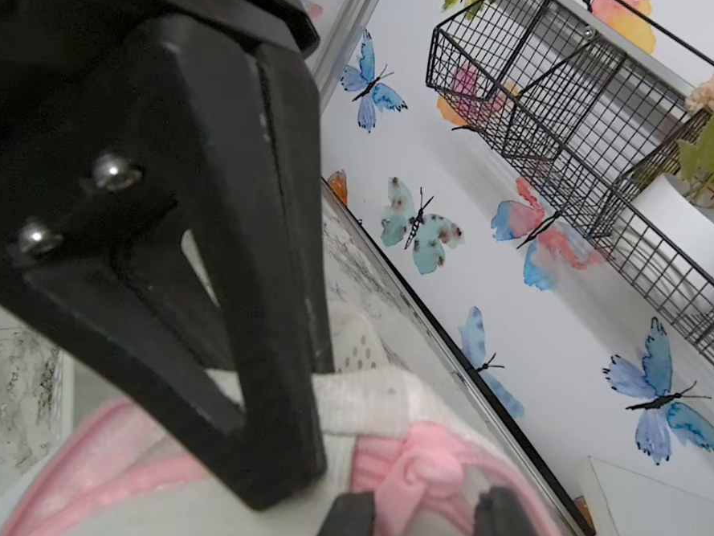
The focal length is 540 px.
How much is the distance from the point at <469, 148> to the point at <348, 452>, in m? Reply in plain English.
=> Straight-line distance, the point at <469, 148> to the point at <348, 452>: 0.627 m.
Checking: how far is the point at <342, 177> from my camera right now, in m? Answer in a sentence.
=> Relative to the camera, the point at <342, 177> sits at a depth of 0.845 m.
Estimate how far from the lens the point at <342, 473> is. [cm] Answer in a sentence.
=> The distance between the lens and the point at <342, 473> is 10.4 cm.
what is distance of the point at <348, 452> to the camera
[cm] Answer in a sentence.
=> Relative to the camera, the point at <348, 452> sits at a depth of 10.3 cm.
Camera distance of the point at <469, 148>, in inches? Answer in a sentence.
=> From where the picture was taken, the point at <469, 148> is about 27.0 in away.
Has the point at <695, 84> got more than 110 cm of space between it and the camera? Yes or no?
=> no
